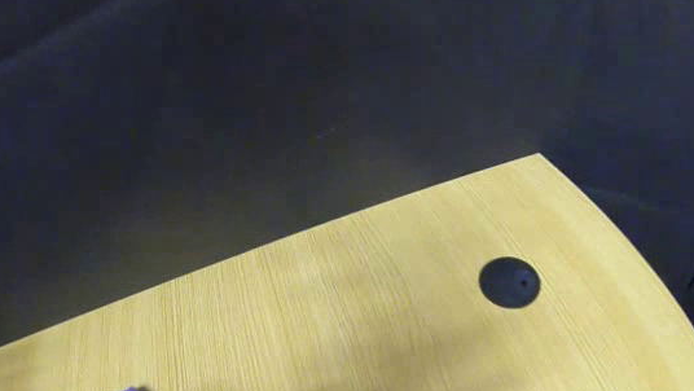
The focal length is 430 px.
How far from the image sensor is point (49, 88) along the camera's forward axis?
0.187 m

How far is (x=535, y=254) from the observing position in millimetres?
354

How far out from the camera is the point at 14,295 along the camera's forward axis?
29.9 centimetres

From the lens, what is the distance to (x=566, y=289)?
1.046ft

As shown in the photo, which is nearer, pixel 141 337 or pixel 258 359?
pixel 258 359

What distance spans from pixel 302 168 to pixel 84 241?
0.630 ft

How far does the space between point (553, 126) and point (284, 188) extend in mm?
288

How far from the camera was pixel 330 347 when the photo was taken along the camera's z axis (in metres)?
0.312

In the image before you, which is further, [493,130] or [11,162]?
[493,130]

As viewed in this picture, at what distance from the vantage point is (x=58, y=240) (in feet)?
0.910

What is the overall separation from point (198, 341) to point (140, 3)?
313mm

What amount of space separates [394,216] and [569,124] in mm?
230

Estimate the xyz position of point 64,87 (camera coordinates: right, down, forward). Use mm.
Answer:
(-151, -82, 192)

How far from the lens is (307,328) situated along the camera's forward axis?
0.330 m

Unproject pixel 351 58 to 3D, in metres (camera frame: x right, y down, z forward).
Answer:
(0.008, -0.104, 0.267)

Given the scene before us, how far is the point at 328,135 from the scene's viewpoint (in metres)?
0.317

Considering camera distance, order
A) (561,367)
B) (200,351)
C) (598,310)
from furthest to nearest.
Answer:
1. (200,351)
2. (598,310)
3. (561,367)

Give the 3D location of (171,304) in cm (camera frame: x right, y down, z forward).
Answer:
(-17.4, 12.1, 37.5)

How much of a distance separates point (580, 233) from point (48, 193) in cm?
45.6

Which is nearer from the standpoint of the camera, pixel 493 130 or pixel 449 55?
pixel 449 55

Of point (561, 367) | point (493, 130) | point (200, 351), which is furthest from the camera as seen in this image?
point (493, 130)

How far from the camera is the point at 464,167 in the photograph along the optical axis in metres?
0.421

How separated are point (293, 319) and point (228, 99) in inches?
8.36
